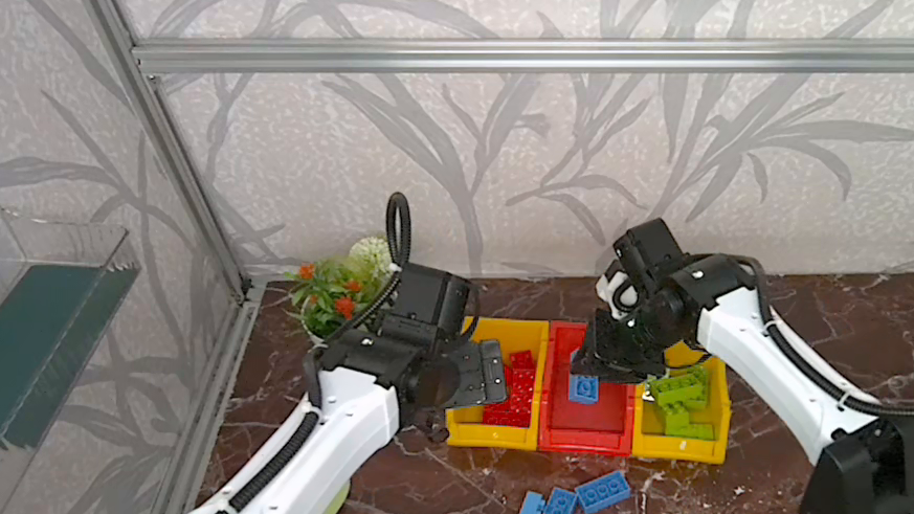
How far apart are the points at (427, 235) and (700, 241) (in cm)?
43.1
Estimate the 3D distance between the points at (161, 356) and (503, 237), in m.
0.518
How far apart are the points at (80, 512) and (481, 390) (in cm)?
50.9
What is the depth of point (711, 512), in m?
0.973
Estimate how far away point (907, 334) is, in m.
1.160
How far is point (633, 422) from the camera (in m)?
0.985
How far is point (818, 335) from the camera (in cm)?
116.9
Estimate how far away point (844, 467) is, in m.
0.598
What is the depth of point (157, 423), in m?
1.058
